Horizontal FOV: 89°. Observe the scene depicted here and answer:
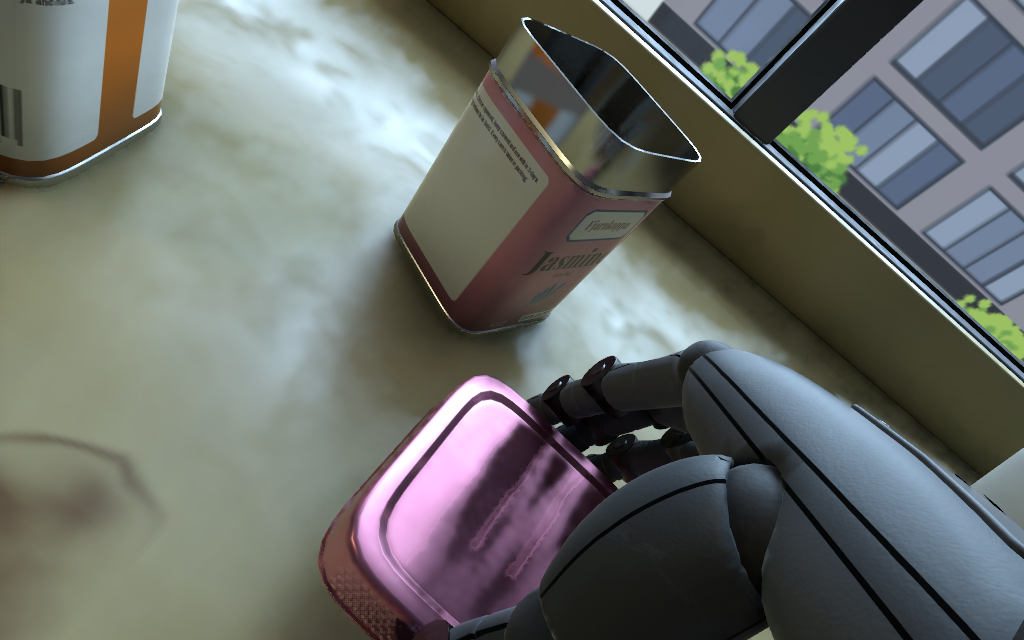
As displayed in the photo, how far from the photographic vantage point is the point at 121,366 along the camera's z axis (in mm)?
156

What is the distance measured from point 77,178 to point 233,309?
7.0 cm

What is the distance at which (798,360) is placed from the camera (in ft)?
1.523

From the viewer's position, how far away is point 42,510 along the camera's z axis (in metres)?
0.127

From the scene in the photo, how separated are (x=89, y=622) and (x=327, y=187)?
0.617 ft

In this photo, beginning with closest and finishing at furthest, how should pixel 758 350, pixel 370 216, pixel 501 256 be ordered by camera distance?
pixel 501 256 → pixel 370 216 → pixel 758 350

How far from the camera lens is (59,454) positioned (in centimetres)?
13.5

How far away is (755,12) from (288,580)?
134.9cm

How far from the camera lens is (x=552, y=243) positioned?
0.208 meters

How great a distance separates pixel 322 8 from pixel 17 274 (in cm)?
28.5

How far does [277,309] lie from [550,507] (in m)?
0.123

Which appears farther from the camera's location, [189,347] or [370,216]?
[370,216]

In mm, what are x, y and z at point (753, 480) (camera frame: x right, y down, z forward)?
(34, 23, 74)

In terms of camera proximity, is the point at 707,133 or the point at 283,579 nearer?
the point at 283,579

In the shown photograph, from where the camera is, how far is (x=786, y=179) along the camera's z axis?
462 millimetres

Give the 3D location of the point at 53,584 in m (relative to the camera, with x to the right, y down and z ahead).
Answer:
(-0.105, 0.060, 0.121)

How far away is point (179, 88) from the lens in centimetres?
23.7

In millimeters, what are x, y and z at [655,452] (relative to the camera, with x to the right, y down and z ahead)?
(44, 41, 163)

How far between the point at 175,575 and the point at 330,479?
47 millimetres

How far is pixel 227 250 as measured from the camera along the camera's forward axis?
0.200 metres

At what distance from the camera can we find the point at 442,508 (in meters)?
0.132

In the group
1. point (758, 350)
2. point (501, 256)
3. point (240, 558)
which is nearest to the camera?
point (240, 558)

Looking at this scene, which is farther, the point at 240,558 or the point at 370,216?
the point at 370,216
